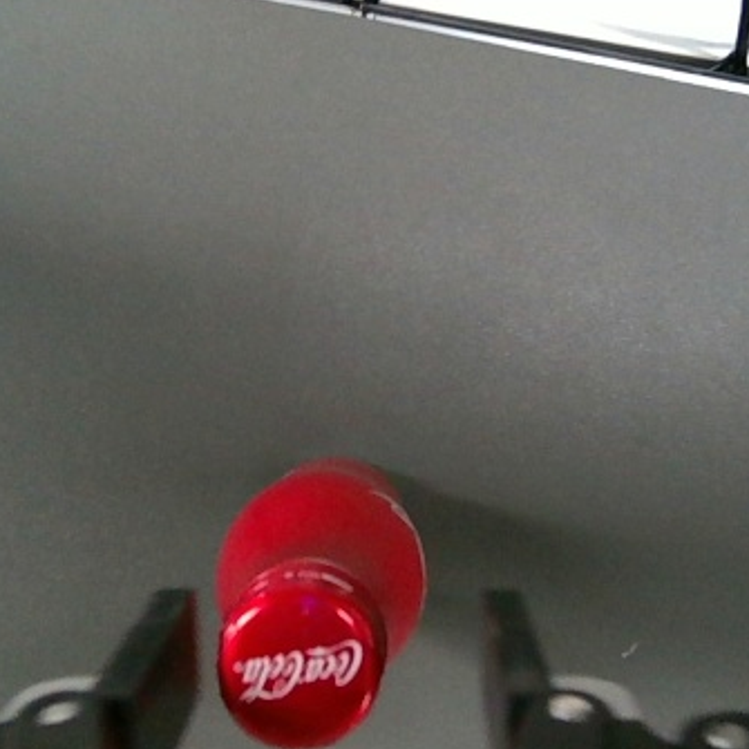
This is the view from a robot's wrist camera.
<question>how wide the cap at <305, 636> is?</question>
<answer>around 2.7cm</answer>
